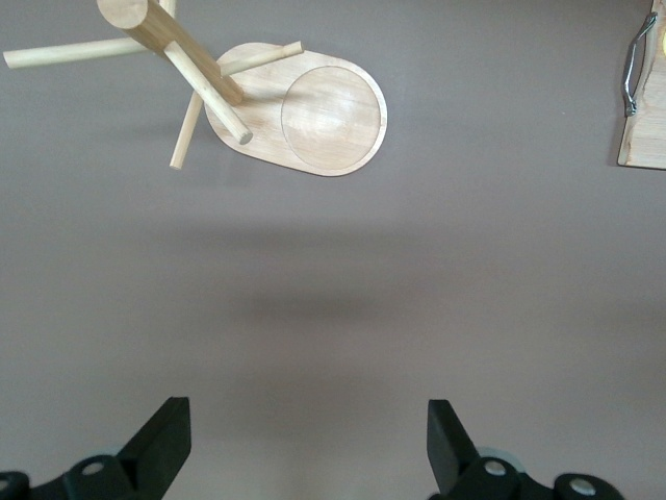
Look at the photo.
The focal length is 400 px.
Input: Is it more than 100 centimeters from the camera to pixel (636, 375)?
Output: No
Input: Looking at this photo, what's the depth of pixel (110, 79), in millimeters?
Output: 465 millimeters or so.
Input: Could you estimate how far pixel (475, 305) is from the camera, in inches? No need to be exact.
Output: Pixel (475, 305) sits about 22 inches away.
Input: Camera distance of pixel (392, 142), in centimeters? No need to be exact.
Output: 50 centimeters from the camera.
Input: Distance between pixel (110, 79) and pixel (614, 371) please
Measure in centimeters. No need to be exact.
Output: Approximately 79 centimeters.
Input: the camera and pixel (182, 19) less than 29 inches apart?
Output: Yes
